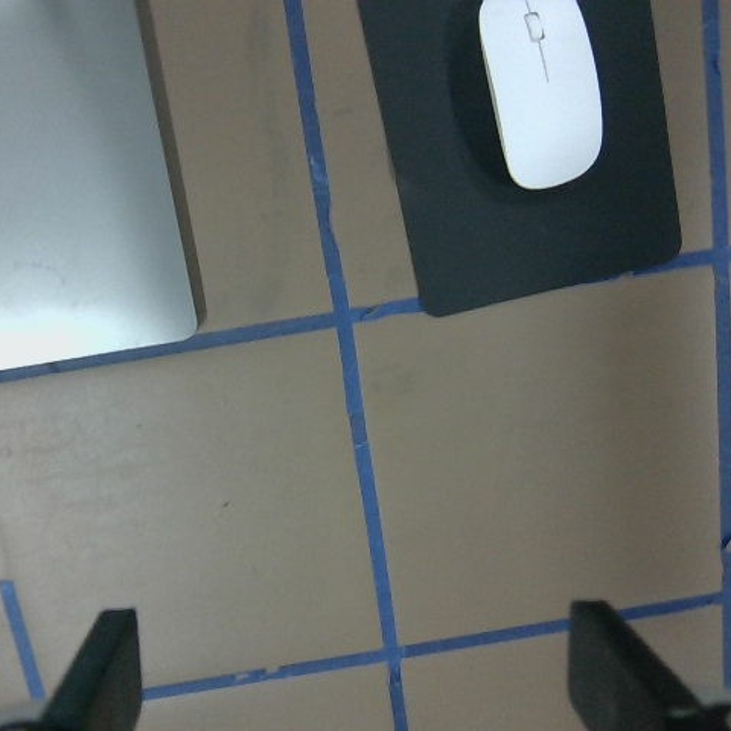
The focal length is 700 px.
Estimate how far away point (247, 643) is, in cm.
48.3
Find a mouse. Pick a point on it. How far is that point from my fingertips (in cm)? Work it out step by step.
Where the fingertips would meet: at (350, 625), depth ≈ 16.0 cm
Mouse: at (539, 60), depth ≈ 38.6 cm
Forward = object depth − fingertip depth = 38.6 − 16.0 = 22.6 cm
Right of the fingertips ≈ 11.9 cm
Down from the fingertips ≈ -22.5 cm
Total distance = √(forward² + right² + down²) = √(22.6² + 11.9² + (-22.5)²) = 34.0 cm
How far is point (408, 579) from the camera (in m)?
0.478
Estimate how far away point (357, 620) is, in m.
0.484
